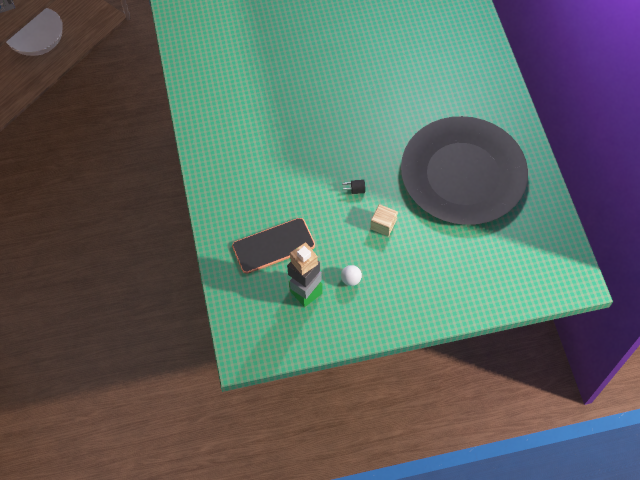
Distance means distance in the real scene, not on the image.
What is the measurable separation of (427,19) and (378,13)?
0.11 meters

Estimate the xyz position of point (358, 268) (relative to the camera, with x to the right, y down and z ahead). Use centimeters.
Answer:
(7.4, 5.5, 179.4)

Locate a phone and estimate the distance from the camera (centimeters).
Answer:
(271, 245), 184.2 centimeters

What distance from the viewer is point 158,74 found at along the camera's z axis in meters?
2.94

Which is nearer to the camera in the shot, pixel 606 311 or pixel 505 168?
pixel 505 168

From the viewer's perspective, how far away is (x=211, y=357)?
8.244ft

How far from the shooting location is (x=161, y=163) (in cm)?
279.4

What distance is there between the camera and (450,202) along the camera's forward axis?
1885 millimetres

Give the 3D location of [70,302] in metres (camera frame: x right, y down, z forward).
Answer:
(-0.694, 0.174, 2.591)

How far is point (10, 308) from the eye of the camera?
2.58 m

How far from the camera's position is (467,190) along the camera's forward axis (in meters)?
1.90

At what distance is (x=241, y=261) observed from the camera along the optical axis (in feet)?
5.99

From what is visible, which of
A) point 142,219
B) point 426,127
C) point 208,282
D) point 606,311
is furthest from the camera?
point 142,219

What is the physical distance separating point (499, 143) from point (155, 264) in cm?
112.8

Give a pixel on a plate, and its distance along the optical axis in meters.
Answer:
[464,170], 1.919 meters

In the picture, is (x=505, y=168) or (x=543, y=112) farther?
(x=543, y=112)

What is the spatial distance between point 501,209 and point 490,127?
195mm

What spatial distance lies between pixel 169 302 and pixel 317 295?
35.45 inches

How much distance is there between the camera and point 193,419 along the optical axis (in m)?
2.44
